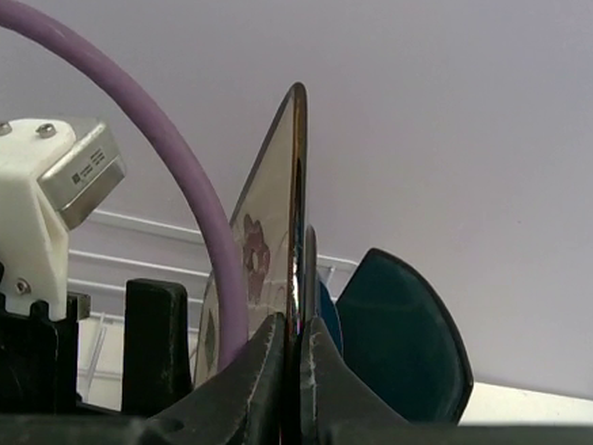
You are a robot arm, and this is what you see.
Does the rack near (141, 225) or the teal plate near (405, 331) sit farther from the camera? the rack
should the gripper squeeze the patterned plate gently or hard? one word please gently
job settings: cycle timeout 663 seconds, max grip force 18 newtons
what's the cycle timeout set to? 663 seconds
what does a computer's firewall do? blocks unwanted network traffic
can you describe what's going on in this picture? dark gripper fingers are right up against a pale, patterned plate seen almost edge-on, with a dark teal one to its right. a purple curved strip sweeps across the left side, near some white and black machine parts. behind it all are white bars and a plain pale wall.
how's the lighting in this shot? a bit dim and flat
